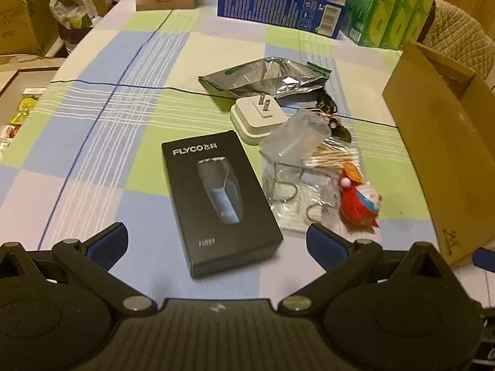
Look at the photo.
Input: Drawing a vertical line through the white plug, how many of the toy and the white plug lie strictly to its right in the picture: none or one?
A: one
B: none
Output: A
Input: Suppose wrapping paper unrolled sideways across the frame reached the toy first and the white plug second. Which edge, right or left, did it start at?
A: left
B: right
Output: B
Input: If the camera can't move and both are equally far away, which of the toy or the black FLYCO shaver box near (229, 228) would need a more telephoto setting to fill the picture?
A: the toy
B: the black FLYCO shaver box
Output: A
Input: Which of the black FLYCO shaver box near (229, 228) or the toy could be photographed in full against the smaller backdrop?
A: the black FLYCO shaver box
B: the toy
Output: B
